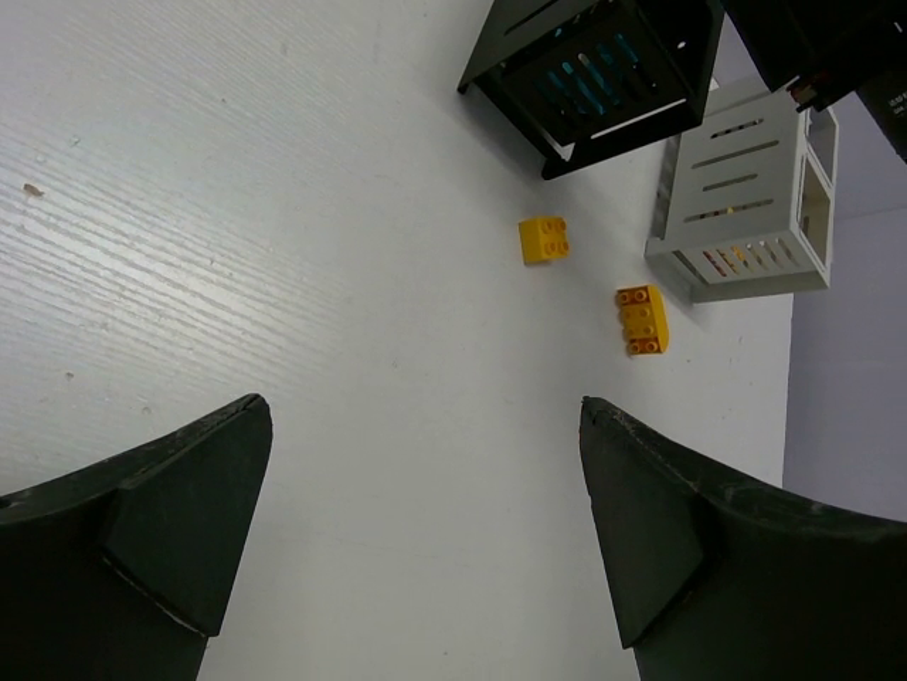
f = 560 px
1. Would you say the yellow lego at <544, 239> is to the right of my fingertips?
yes
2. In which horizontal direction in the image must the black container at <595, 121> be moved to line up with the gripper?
left
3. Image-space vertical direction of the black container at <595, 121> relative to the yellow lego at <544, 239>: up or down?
up
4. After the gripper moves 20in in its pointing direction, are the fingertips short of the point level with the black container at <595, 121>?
no
